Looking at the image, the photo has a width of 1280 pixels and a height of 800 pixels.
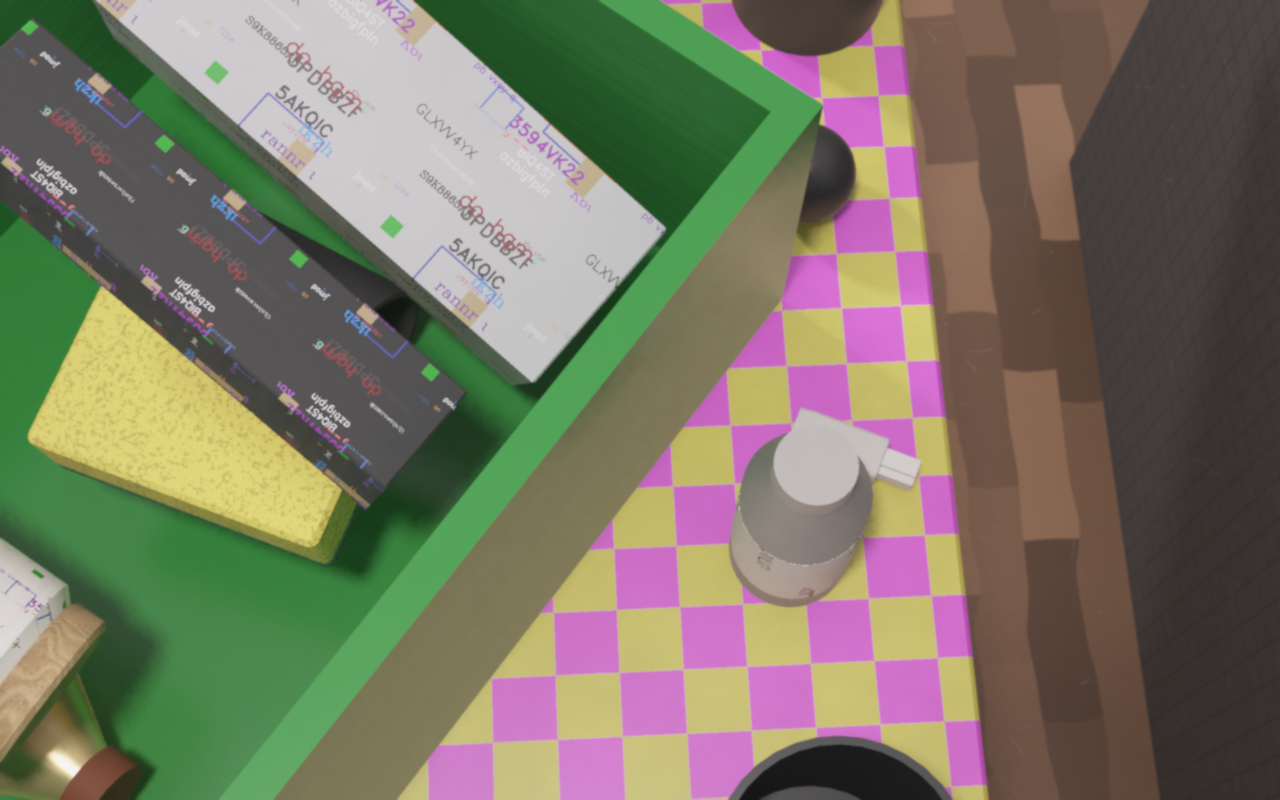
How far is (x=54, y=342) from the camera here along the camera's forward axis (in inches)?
30.59

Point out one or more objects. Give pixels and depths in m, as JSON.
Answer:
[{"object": "box", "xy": [211, 271], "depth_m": 0.611}]

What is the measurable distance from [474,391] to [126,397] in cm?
16.0

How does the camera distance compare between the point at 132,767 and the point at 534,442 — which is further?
the point at 132,767

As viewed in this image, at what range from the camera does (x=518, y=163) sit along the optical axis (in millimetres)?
657

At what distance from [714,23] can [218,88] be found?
0.274 meters

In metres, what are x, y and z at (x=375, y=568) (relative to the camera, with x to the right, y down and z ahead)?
(-0.107, 0.068, 0.745)

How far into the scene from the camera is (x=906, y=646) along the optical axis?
740 mm

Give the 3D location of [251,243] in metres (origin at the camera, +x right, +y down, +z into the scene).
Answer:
(-0.130, -0.053, 0.618)

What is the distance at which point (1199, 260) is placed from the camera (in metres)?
1.243

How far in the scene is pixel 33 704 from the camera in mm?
609

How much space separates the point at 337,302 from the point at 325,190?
47 mm

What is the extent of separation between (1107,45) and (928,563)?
97.5cm

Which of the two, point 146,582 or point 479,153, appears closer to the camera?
point 479,153

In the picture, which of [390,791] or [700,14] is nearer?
[390,791]

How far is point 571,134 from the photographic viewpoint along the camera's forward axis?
755 millimetres

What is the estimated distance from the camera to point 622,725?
2.387 ft

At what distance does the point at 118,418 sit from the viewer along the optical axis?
0.657 metres
